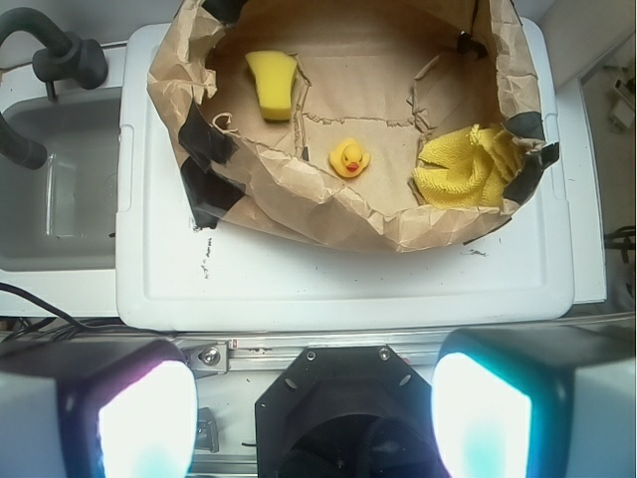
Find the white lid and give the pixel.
338,289
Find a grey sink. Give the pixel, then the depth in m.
55,190, 0.34m
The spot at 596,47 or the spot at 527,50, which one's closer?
spot at 527,50
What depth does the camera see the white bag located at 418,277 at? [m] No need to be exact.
White bag not found.
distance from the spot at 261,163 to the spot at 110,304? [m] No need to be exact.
0.23
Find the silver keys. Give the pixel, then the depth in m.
Not in the image.
